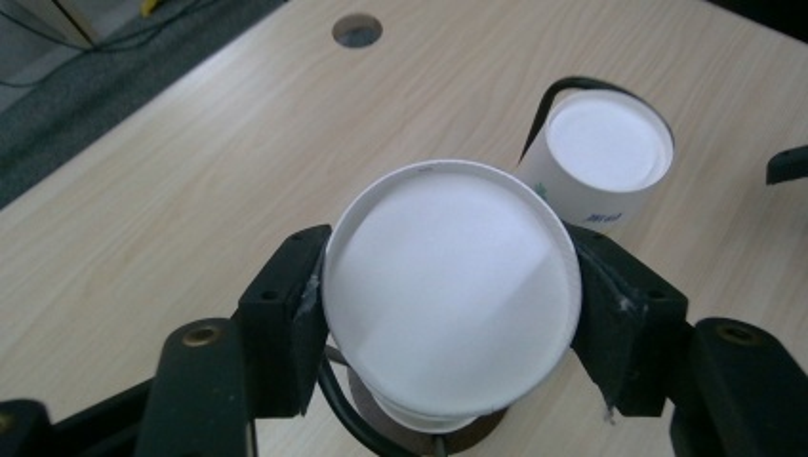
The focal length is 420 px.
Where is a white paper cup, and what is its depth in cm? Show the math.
Position in the image: (452, 275)
Endpoints: (379, 180), (523, 395)
Size in the image = √((523 - 379)² + (395 - 180)²) = 259 px
Actual size ≈ 5.2 cm
Depth = focal length · actual size / size in the image = 420 · 5.2 / 259 = 8.4 cm
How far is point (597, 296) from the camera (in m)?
0.081
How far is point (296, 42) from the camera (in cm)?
39.9
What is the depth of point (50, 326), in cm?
28.6
